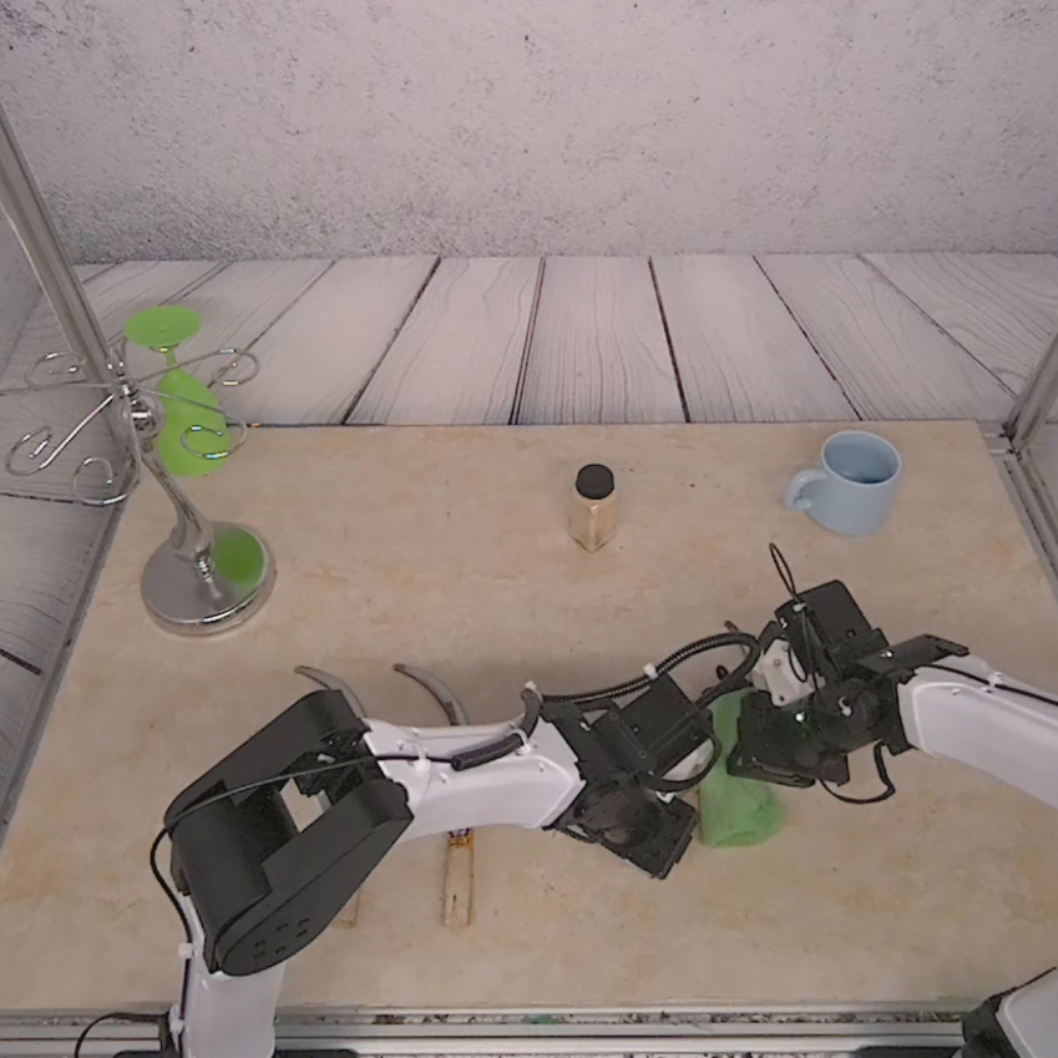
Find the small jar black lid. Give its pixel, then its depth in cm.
(592, 496), 105.4 cm
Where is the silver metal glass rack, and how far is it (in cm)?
(208, 580), 107.6 cm
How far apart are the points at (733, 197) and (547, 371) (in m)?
0.31
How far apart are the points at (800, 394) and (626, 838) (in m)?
0.69
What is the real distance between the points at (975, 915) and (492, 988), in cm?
43.7
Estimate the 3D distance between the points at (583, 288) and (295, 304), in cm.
34.6
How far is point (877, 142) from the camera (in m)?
0.98
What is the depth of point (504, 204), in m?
1.03
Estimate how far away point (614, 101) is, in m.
0.95
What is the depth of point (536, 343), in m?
1.18
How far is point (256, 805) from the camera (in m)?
0.51
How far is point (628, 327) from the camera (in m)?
1.16
